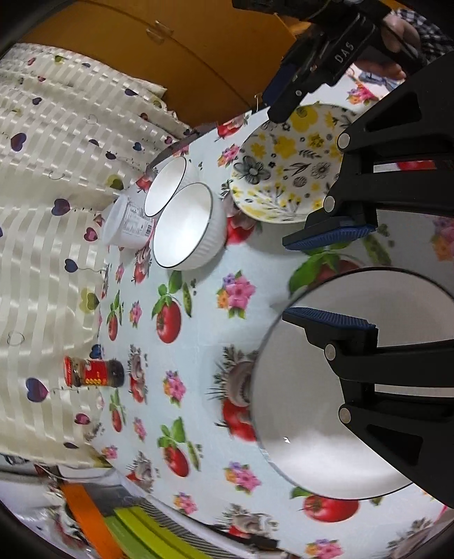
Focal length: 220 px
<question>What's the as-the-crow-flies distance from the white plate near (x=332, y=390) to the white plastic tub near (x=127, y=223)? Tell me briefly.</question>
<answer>16.6 inches</answer>
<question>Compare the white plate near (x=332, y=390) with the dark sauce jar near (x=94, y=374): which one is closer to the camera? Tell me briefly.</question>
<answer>The white plate is closer to the camera.</answer>
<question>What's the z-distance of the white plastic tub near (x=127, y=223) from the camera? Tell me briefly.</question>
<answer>That's 14.8 inches.</answer>
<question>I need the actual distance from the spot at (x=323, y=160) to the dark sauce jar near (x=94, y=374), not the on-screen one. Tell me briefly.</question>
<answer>I get 20.8 inches.</answer>
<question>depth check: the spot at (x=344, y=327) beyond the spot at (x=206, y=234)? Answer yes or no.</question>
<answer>No.</answer>
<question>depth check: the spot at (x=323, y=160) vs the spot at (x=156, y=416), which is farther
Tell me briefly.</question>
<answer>the spot at (x=156, y=416)</answer>
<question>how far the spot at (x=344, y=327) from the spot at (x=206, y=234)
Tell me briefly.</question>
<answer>Looks like 7.1 inches.</answer>
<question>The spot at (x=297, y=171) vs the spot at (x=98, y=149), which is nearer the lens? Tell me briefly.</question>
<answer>The spot at (x=297, y=171) is the nearer one.</answer>
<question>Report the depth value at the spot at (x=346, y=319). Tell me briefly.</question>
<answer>Looks like 3.1 inches.</answer>
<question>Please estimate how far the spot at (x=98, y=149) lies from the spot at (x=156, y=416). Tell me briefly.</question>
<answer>Close to 31.5 inches.</answer>
